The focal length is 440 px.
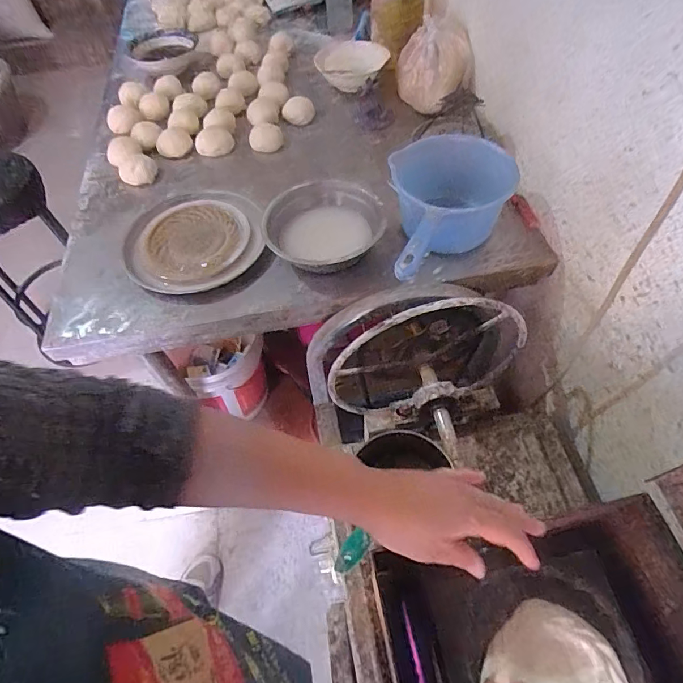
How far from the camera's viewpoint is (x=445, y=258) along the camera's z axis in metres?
0.70

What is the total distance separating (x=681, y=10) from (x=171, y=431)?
600 millimetres

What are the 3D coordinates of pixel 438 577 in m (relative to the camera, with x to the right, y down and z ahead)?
(0.121, 0.295, 0.555)

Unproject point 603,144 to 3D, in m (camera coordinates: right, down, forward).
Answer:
(0.333, -0.250, 0.562)

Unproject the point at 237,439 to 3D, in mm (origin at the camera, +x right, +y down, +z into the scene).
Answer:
(-82, 77, 351)

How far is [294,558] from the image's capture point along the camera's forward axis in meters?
1.19

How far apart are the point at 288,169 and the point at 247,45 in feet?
1.43

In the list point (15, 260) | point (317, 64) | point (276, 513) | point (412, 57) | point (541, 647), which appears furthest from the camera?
point (15, 260)

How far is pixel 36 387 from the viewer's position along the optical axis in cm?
26.9

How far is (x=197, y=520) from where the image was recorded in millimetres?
1233

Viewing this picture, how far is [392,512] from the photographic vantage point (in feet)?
1.13

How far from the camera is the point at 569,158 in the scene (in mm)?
638

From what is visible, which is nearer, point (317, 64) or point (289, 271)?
point (289, 271)

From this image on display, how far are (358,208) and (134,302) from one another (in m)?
0.38

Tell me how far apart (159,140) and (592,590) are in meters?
0.97

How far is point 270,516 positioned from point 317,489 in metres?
0.95

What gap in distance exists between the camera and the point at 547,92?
0.68 meters

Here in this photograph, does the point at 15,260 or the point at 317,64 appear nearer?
the point at 317,64

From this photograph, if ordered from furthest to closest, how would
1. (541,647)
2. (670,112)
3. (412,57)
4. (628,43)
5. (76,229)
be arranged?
(412,57) → (76,229) → (628,43) → (670,112) → (541,647)

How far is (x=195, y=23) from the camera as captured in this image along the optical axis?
44.80 inches

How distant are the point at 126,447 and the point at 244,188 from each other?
62.2 cm

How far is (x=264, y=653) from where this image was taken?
0.60 meters

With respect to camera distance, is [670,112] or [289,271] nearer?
[670,112]
